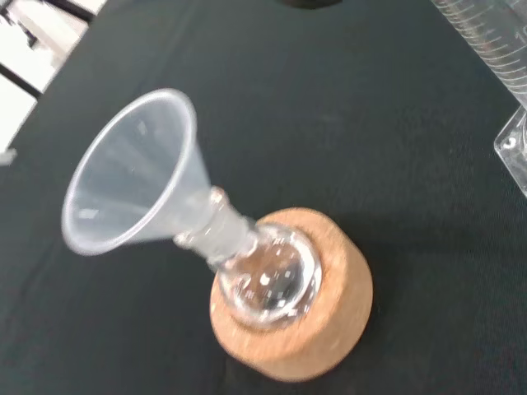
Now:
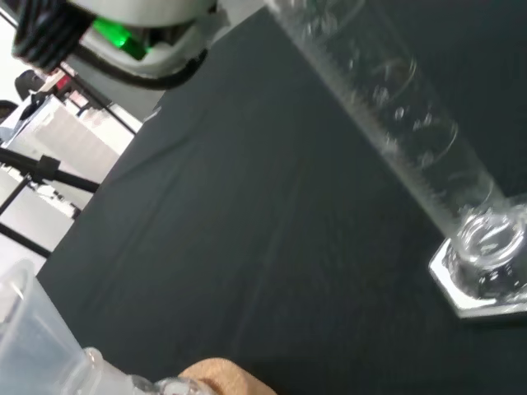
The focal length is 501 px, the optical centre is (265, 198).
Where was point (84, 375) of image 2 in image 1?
[215, 212]
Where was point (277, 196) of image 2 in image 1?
[335, 54]
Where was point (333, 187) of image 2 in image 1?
[407, 50]
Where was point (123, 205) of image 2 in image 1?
[131, 45]
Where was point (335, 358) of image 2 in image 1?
[418, 218]
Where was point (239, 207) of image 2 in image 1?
[286, 62]
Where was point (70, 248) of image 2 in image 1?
[69, 86]
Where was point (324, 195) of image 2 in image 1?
[396, 58]
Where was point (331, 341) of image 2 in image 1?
[413, 203]
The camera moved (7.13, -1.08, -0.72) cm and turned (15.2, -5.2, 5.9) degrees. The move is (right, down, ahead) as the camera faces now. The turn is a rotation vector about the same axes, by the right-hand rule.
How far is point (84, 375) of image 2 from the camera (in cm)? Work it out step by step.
Match in image 1: (215, 212)
Lens distortion: small
Corrected for the turn = (215, 212) rotated by (-15.2, 5.2, -5.9) degrees = (268, 352)
Disparity in x = 268 − 84 = 184 px
Pixels from centre = 268 − 265 = 3 px
Depth = (focal length × move right − pixels from centre × move ahead) / disparity = (501 × 7.13 − 3 × (-0.72)) / 184 = (3572.13 − (-2.16)) / 184 = 3574.29 / 184 = 19.4 cm
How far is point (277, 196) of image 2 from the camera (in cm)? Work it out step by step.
Match in image 1: (335, 54)
Lens distortion: small
Corrected for the turn = (335, 54) rotated by (-15.2, 5.2, -5.9) degrees = (370, 181)
Disparity in x = 370 − 277 = 93 px
Pixels from centre = 370 − 265 = 105 px
Depth = (focal length × move right − pixels from centre × move ahead) / disparity = (501 × 7.13 − 105 × (-0.72)) / 93 = (3572.13 − (-75.6)) / 93 = 3647.73 / 93 = 39.2 cm
